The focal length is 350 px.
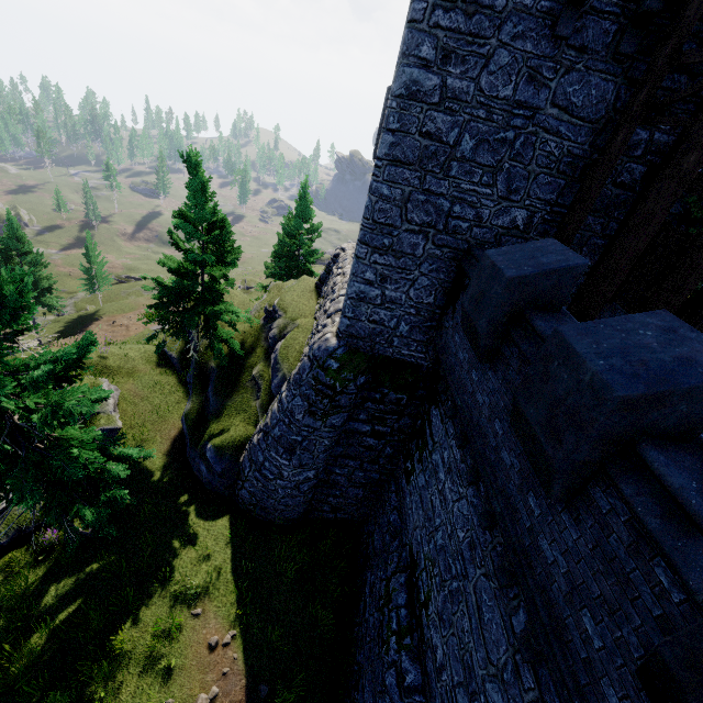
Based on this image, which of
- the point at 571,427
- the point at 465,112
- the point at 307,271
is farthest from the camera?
the point at 307,271

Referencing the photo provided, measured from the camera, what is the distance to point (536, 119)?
7.65 meters

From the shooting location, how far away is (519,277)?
235 inches

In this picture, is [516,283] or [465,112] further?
[465,112]

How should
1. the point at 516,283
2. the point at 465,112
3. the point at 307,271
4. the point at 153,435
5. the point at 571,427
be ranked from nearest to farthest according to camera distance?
the point at 571,427
the point at 516,283
the point at 465,112
the point at 153,435
the point at 307,271

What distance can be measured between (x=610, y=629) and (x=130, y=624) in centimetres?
1235

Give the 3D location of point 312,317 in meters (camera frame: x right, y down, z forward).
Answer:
(-1.97, -1.69, 17.77)

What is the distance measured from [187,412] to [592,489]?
16.0 meters

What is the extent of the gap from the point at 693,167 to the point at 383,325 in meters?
7.16

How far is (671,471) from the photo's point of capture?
3.44 m

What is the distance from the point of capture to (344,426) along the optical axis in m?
12.3

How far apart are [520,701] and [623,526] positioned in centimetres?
389

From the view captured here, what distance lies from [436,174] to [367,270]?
293cm

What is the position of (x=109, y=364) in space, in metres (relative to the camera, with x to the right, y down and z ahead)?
(-13.71, 0.71, 19.89)

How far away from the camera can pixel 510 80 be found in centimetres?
734

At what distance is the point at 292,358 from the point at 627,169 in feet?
39.4

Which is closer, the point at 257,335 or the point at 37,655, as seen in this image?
the point at 37,655

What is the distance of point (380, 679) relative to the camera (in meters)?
9.18

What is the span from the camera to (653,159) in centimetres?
788

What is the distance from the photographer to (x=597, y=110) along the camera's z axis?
24.5 feet

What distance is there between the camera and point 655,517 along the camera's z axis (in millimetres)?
3398

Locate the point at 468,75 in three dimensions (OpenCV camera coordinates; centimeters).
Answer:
(244, -577, 734)

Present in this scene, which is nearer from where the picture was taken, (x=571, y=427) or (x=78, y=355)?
(x=571, y=427)
